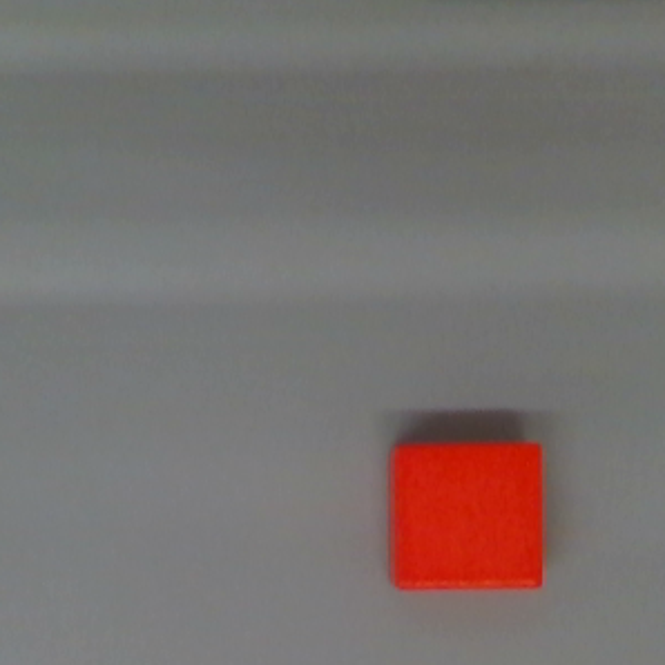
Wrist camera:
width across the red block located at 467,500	5 cm
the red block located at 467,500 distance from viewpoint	42 cm
